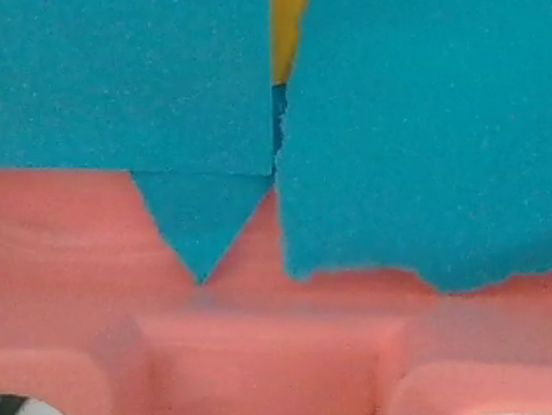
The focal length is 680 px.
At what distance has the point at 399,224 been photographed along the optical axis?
0.080 m

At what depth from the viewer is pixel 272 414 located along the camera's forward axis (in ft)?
0.220

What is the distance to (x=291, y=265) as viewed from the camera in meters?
0.081

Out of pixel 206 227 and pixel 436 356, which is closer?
pixel 436 356

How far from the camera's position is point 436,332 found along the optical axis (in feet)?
0.221

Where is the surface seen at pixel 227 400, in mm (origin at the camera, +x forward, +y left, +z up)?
(67, 5, -19)

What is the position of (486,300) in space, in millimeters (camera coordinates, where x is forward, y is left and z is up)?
(77, -24, -11)

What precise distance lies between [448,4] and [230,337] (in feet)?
0.144

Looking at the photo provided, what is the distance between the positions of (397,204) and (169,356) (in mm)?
31

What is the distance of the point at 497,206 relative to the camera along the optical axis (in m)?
0.079

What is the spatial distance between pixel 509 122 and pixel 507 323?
0.023 metres

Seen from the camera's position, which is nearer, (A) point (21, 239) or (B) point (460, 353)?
(B) point (460, 353)

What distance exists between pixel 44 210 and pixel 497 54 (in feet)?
0.186

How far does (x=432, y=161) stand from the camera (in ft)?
0.261

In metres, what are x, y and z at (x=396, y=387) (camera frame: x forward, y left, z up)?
(0.060, -0.011, -0.016)

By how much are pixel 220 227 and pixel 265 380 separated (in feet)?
0.070

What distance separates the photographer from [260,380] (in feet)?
0.220

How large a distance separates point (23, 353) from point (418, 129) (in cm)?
4.9

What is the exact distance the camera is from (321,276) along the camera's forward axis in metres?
0.080

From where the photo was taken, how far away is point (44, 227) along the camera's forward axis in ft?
0.279
